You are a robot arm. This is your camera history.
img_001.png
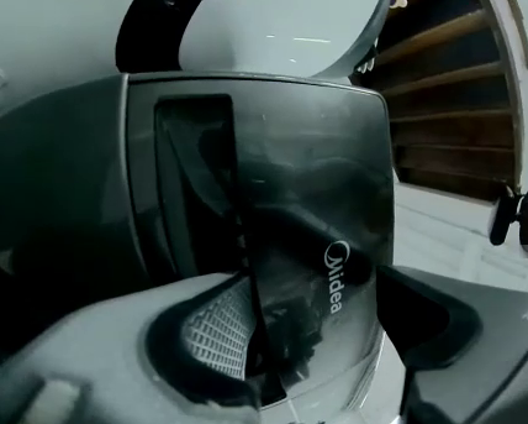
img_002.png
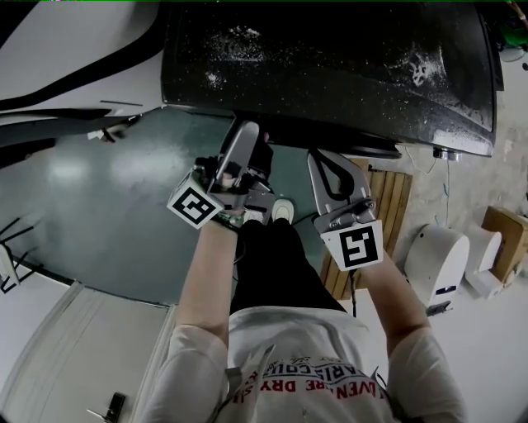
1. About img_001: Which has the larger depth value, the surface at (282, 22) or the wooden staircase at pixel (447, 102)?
wooden staircase at pixel (447, 102)
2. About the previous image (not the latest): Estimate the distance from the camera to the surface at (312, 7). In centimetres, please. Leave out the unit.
17.4
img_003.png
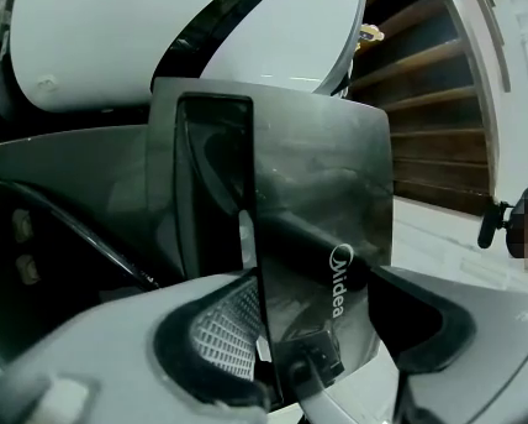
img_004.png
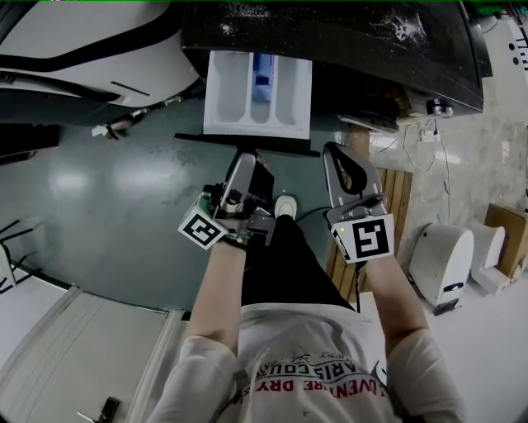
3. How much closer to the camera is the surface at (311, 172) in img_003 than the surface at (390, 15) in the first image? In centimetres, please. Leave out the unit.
50.8
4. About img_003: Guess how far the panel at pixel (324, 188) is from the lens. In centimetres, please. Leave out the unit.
8.3
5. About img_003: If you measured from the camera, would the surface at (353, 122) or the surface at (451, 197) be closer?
surface at (353, 122)
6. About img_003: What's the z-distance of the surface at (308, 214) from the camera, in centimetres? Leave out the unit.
8.4
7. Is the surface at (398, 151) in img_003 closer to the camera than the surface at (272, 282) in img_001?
no
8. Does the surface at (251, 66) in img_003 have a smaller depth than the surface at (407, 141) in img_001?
yes
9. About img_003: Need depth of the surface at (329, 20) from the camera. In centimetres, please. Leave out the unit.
25.3
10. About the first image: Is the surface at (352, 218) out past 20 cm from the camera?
no
